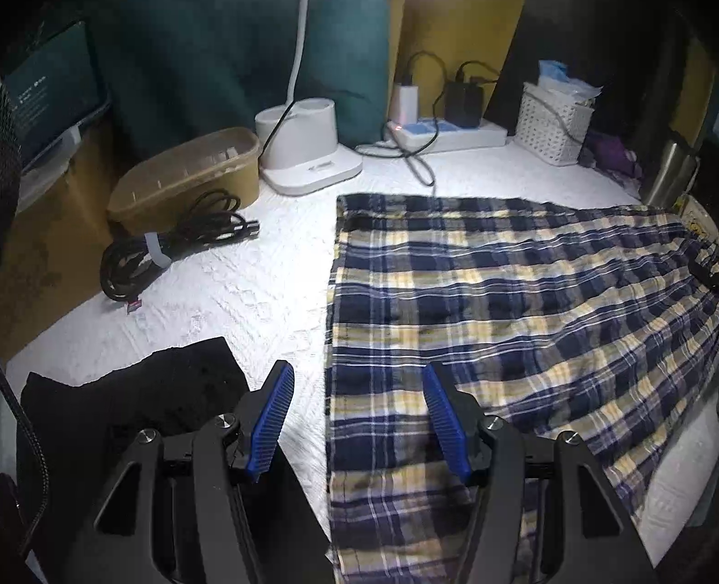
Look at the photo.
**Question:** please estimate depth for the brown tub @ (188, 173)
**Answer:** Roughly 19.6 centimetres.

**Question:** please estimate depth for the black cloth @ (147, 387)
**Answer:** Roughly 11.6 centimetres.

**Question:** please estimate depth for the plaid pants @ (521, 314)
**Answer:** Roughly 16.5 centimetres.

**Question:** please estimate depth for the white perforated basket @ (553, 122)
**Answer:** Roughly 27.8 centimetres.

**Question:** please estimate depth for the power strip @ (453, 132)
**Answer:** Roughly 31.2 centimetres.

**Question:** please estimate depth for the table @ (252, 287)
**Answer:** Roughly 18.7 centimetres.

